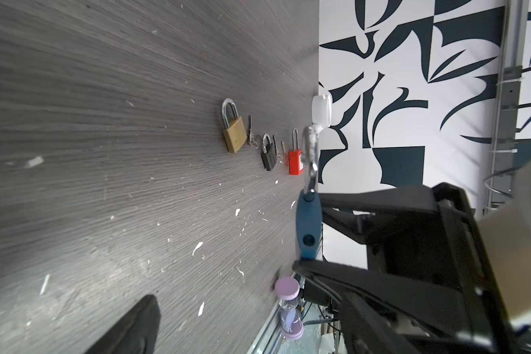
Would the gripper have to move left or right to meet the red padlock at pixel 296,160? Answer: Right, judging by the image.
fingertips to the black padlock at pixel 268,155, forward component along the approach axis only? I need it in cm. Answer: I'd say 24.7 cm.
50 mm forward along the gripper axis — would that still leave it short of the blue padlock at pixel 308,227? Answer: No.
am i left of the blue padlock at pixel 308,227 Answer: Yes.
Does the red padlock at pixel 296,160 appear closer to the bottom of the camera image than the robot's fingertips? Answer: No.
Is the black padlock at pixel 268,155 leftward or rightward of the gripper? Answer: right
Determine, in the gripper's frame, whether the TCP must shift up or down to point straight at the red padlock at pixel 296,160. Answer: Move down.
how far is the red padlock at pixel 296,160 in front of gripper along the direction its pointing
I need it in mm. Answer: 345 mm.
